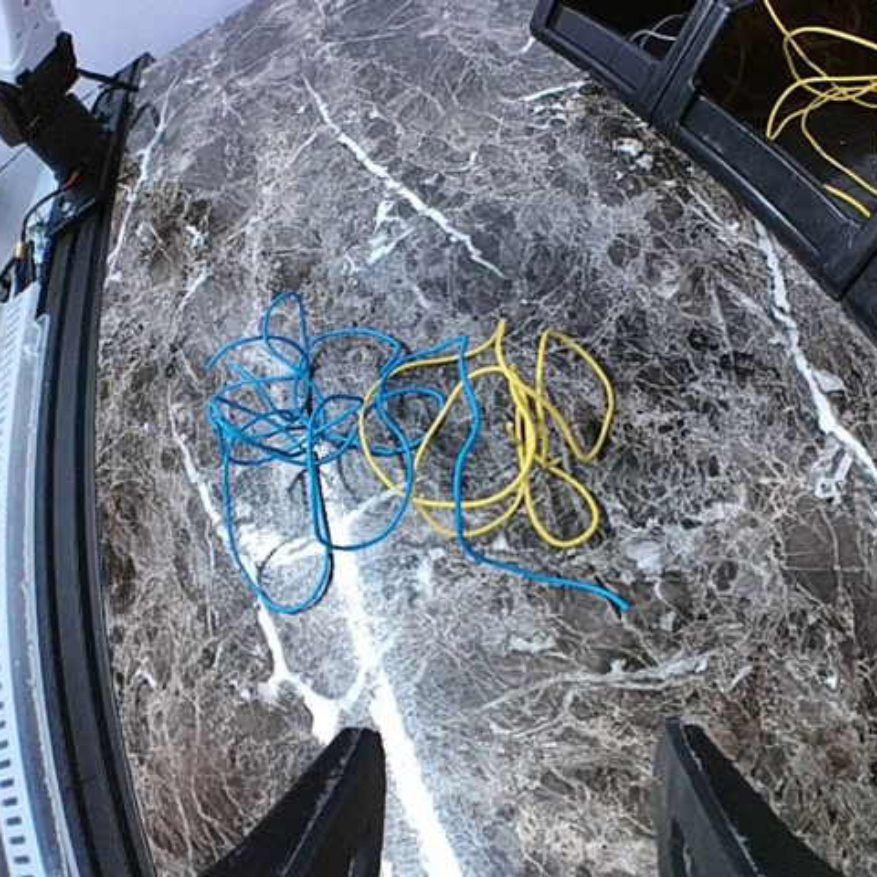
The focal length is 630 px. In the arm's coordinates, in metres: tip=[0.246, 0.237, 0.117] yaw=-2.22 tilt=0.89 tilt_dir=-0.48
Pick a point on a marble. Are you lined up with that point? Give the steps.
Marble: pixel (393, 159)
Spot straight below the gripper: (588, 731)
Error right in the image: about -0.095 m
Error up in the image: about 0.287 m
Image right, in the arm's axes = (cos(yaw), sin(yaw)) = (cos(-2.22), sin(-2.22)) = (-0.605, -0.797)
Image up, in the arm's axes = (-sin(yaw), cos(yaw)) = (0.797, -0.605)
Move = error right * image right + error up * image up = -0.095 * (-0.605, -0.797) + 0.287 * (0.797, -0.605) = (0.286, -0.098) m
Goal = tip + move = (0.246, 0.237) + (0.286, -0.098) = (0.532, 0.139) m
Length of the move = sqrt(0.286^2 + (-0.098)^2) = 0.302 m
Lined up (within 0.02 m)? 0.302 >= 0.02, so no
